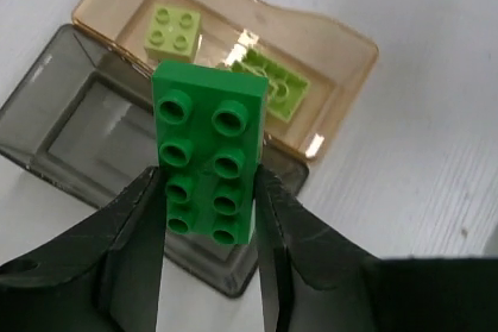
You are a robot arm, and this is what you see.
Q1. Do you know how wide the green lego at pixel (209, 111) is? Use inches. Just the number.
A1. 1.2

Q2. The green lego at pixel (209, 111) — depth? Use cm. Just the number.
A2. 12.6

